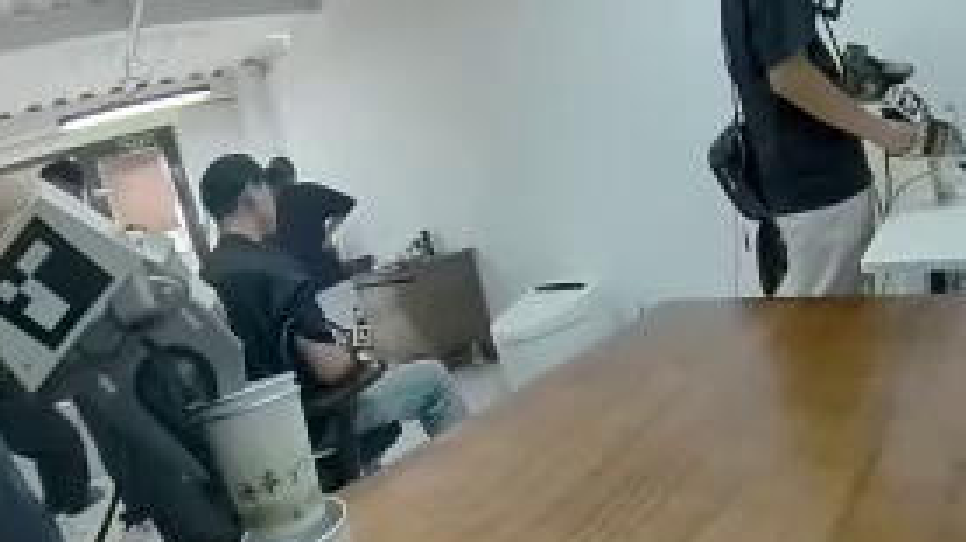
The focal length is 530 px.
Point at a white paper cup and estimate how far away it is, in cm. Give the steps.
Pixel: (253, 428)
Endpoints: (224, 481), (310, 443)
Apparent size = √((310 − 224)² + (481 − 443)²) = 94 px
True size ≈ 6.4 cm
Distance from the camera = focal length × true size ÷ apparent size = 530 × 6.4 ÷ 94 = 36.1 cm
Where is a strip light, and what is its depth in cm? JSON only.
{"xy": [183, 99], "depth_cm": 365.8}
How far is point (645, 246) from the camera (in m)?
2.224
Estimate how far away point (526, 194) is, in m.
2.655
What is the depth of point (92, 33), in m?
2.586
